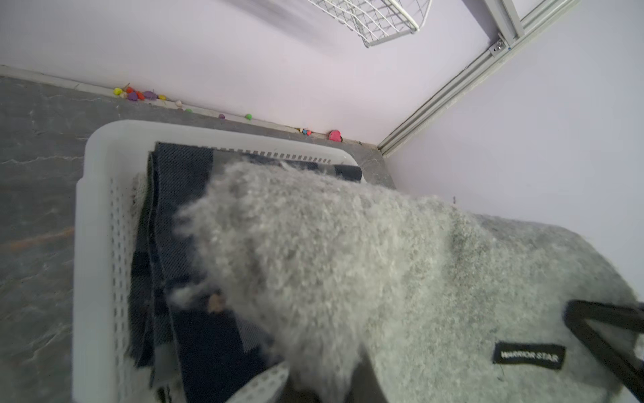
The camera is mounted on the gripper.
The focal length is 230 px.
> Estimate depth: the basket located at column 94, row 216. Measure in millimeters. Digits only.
173
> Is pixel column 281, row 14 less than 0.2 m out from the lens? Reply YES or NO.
NO.
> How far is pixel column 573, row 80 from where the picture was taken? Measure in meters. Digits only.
0.440
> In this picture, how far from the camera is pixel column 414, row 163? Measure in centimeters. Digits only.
67.6
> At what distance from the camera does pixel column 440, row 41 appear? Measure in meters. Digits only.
0.461
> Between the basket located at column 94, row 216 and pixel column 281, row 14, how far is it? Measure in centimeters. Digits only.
32.9
